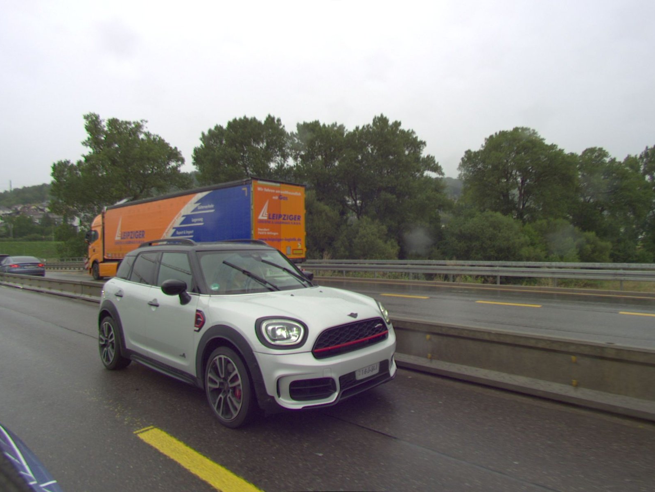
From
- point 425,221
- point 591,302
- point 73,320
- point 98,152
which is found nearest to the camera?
point 73,320

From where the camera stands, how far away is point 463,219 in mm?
75391

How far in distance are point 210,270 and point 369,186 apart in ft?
219

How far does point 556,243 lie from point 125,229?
260 ft

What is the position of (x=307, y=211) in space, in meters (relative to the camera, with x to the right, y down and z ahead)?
(-0.72, -1.22, 14.89)

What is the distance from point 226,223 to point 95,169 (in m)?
60.9

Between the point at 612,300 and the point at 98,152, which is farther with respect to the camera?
the point at 98,152

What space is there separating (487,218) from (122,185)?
60.2 metres

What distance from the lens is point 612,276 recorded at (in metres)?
13.0

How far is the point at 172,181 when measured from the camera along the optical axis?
2653 inches

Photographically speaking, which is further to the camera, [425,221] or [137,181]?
[425,221]

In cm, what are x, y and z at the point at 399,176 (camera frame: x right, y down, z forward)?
(1331, -1231, 7457)

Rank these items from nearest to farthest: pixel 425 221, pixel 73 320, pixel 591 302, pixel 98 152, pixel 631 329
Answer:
pixel 73 320 < pixel 631 329 < pixel 591 302 < pixel 98 152 < pixel 425 221

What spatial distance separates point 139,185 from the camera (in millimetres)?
74127

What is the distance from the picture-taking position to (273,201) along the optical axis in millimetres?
13696

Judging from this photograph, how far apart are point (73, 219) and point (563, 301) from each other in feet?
238

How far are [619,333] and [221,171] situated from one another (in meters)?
60.8

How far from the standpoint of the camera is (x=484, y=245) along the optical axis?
69.3 meters

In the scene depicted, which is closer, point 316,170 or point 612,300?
point 612,300

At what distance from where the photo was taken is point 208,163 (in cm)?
6838

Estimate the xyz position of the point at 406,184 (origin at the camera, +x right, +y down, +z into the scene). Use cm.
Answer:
(1376, -1038, 7036)

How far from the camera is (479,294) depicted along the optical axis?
1590cm

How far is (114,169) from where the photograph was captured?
222 feet
